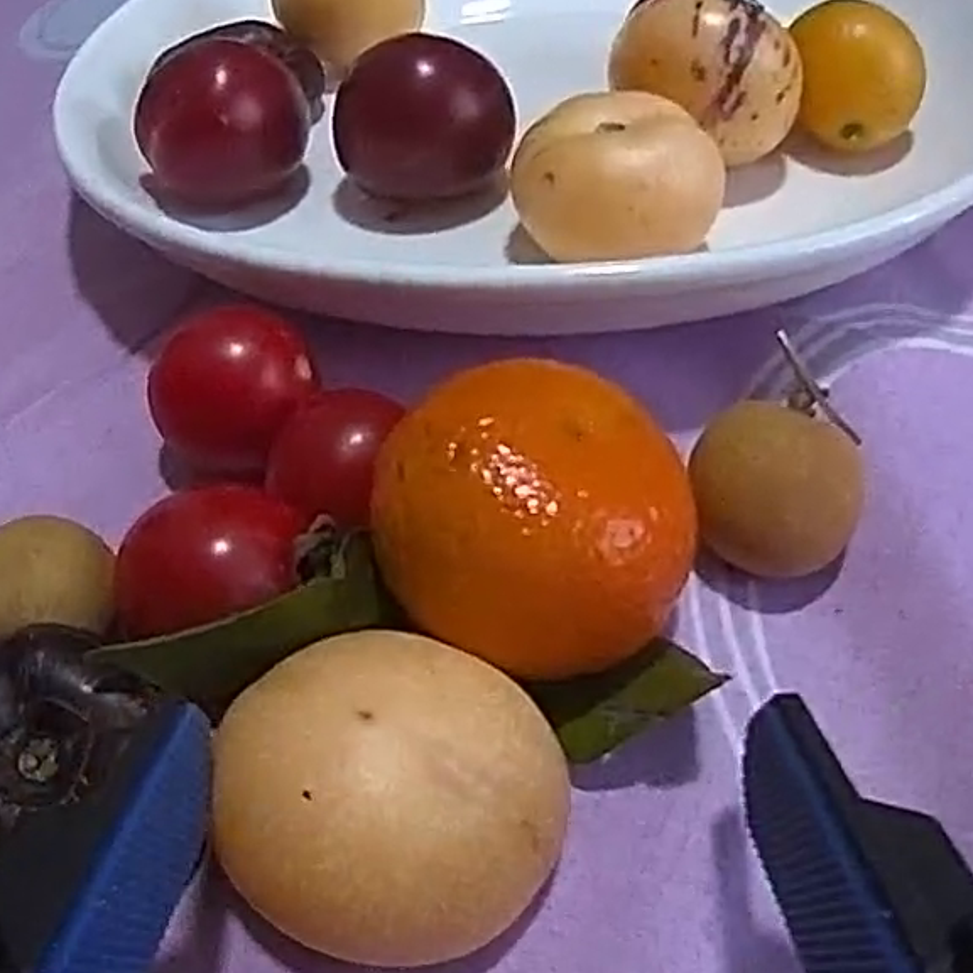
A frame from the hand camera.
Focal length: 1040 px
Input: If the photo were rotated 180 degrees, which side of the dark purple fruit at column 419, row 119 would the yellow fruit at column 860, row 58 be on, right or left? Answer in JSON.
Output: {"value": "left"}
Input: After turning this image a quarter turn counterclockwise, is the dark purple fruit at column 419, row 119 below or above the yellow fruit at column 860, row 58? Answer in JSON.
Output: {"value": "below"}
